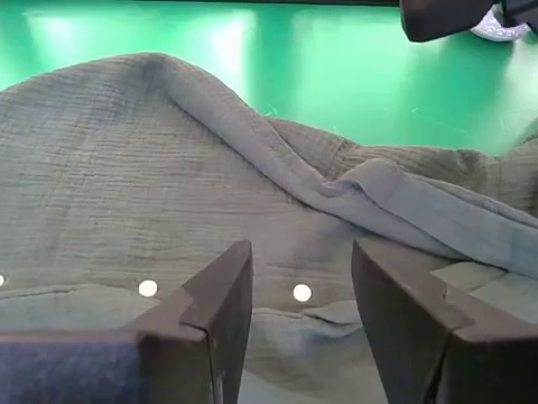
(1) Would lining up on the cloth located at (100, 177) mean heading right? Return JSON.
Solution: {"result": false}
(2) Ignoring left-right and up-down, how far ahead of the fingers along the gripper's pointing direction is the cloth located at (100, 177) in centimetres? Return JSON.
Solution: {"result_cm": 18.2}
